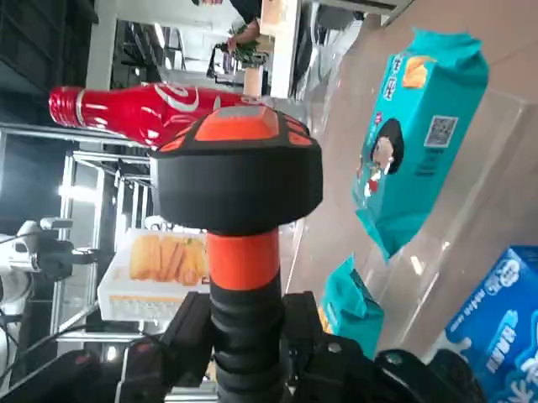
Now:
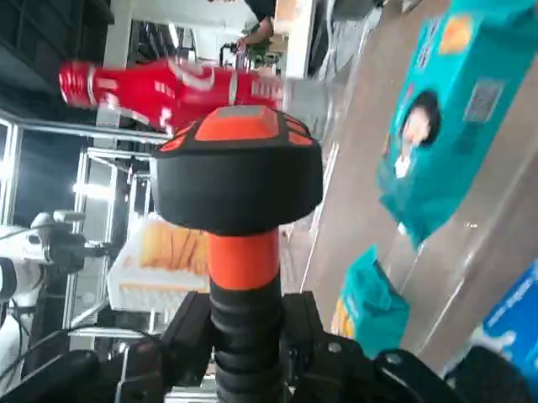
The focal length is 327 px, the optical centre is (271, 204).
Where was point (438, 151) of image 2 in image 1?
[403, 174]
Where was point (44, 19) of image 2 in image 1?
[25, 19]
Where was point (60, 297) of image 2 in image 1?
[46, 302]
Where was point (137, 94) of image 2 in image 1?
[124, 116]
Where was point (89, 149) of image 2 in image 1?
[75, 152]
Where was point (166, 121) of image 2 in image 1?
[153, 140]
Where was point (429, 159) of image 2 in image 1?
[395, 180]
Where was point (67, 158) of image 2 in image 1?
[52, 161]
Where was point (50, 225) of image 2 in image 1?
[37, 233]
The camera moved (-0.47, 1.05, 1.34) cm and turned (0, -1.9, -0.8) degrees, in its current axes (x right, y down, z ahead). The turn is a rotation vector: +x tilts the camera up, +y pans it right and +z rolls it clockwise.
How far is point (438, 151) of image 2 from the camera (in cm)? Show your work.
Match in image 1: (403, 174)
Lens distortion: small
Without the rotation = (403, 174) rotated by (0, 1.9, 0.8) degrees = (416, 176)
Parallax in y = 176 - 151 = 25 px
Pixels from centre = 176 - 204 = -28 px
Depth = (focal length * move down - pixels from centre * move ahead) / parallax = (327 * 1.05 - (-28) * 1.34) / 25 = (343.35 - (-37.52)) / 25 = 380.87 / 25 = 15.2 cm
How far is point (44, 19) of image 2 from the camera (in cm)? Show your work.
Match in image 1: (25, 19)
Lens distortion: small
Without the rotation = (25, 19) rotated by (0, 1.9, 0.8) degrees = (44, 20)
Parallax in y = 20 - 19 = 1 px, too small to triangulate
Depth ~ 387.8 cm
